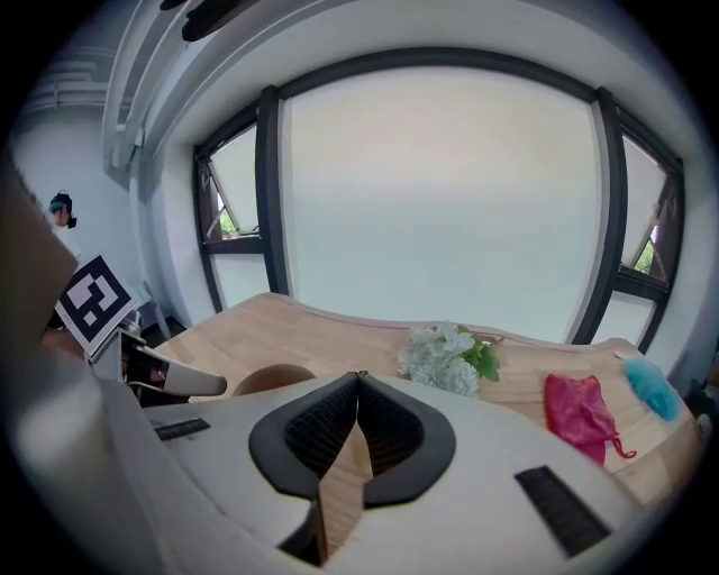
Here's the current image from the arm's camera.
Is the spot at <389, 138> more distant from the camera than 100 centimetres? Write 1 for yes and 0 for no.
0
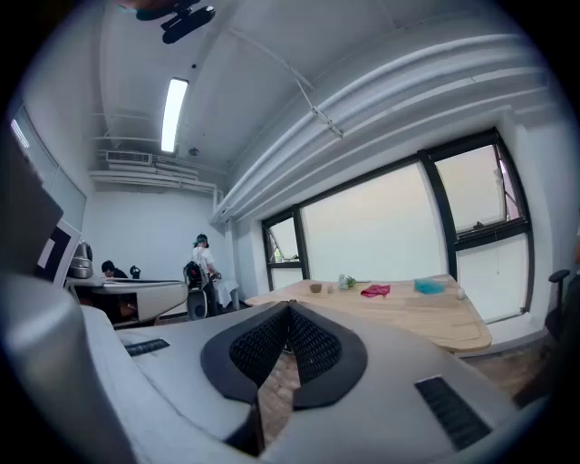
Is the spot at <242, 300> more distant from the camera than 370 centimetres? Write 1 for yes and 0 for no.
0
